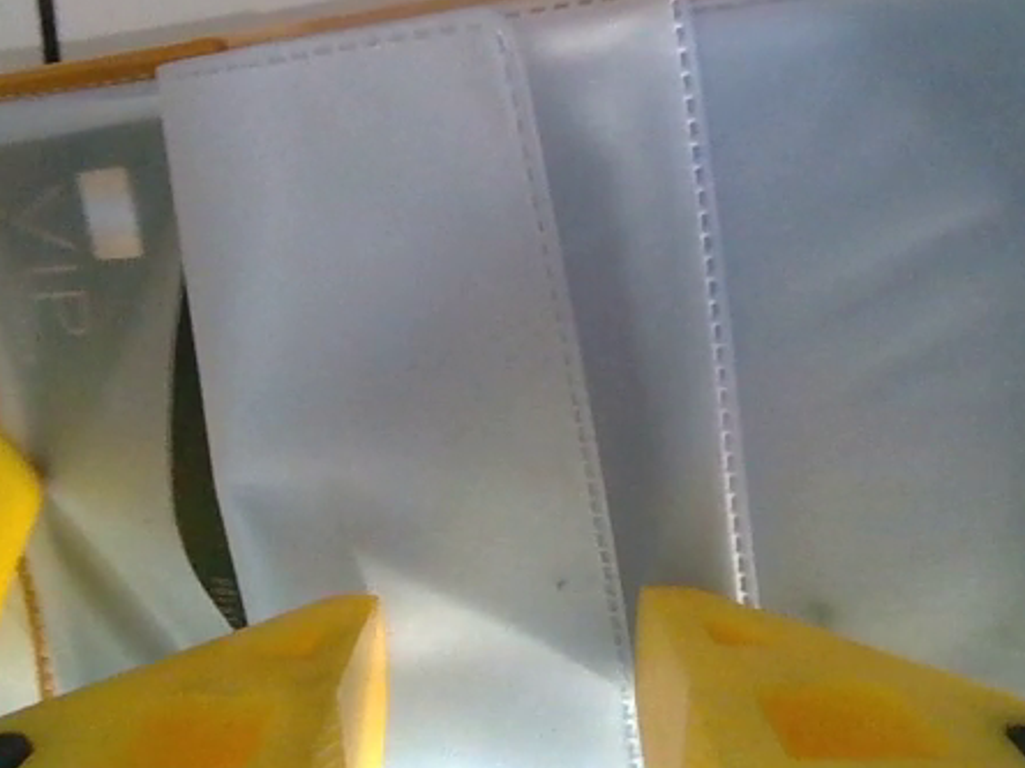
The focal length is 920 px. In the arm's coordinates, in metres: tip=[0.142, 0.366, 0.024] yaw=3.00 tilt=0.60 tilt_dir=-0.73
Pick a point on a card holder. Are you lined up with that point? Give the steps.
Card holder: pixel (402, 434)
Spot straight below the gripper: (535, 614)
Error right in the image ≈ -0.015 m
Error up in the image ≈ 0.019 m
Image right, in the arm's axes = (cos(yaw), sin(yaw)) = (cos(3.00), sin(3.00)) = (-0.990, 0.141)
Image up, in the arm's axes = (-sin(yaw), cos(yaw)) = (-0.141, -0.990)
Move = error right × image right + error up × image up = -0.015 × (-0.990, 0.141) + 0.019 × (-0.141, -0.990) = (0.012, -0.021) m
Target = tip + move = (0.142, 0.366) + (0.012, -0.021) = (0.154, 0.345) m
Distance to move = √(0.012² + (-0.021)²) = 0.024 m
Lined up (within 0.02 m)? 0.024 ≥ 0.02, so no
